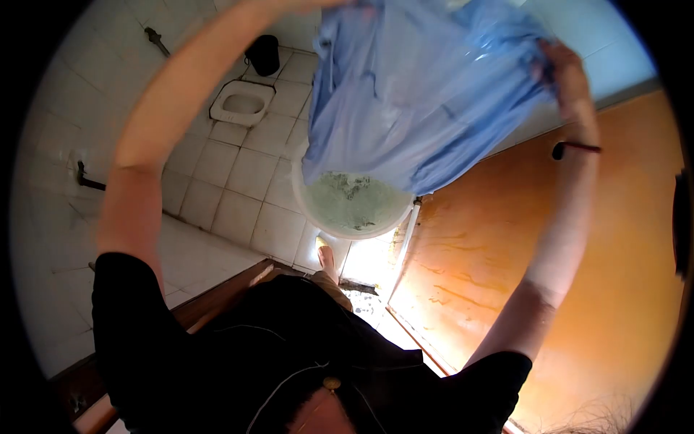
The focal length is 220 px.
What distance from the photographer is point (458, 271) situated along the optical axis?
1.944 feet

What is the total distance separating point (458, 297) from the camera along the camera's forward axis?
0.553 metres

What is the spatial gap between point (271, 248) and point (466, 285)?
3.588 feet

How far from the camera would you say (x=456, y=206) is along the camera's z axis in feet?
2.419

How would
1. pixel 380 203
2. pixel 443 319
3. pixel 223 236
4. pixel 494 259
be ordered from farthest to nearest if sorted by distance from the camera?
pixel 223 236
pixel 380 203
pixel 443 319
pixel 494 259

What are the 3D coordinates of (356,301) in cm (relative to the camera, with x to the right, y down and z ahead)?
(3.3, 45.2, 126.5)

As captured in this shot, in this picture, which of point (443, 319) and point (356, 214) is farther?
point (356, 214)

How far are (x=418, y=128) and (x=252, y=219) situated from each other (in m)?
1.202

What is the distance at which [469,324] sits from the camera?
0.451 metres

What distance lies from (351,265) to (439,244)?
2.303 feet

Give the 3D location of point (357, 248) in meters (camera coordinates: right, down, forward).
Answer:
(0.041, 0.142, 1.373)

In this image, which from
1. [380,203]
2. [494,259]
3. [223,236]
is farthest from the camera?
[223,236]

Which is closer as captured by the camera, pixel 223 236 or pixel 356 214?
pixel 356 214

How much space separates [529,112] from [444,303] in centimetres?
55.9

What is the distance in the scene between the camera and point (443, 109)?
0.310m

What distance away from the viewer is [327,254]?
1249 millimetres

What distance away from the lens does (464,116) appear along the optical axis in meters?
0.287

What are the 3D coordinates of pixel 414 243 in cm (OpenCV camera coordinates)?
(28.1, 7.9, 95.6)

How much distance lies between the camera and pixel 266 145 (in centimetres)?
129.6

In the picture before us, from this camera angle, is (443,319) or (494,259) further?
(443,319)

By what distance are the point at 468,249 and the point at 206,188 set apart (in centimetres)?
145.4

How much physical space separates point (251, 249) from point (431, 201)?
1.069 metres

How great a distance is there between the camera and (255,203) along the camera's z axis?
131.0cm
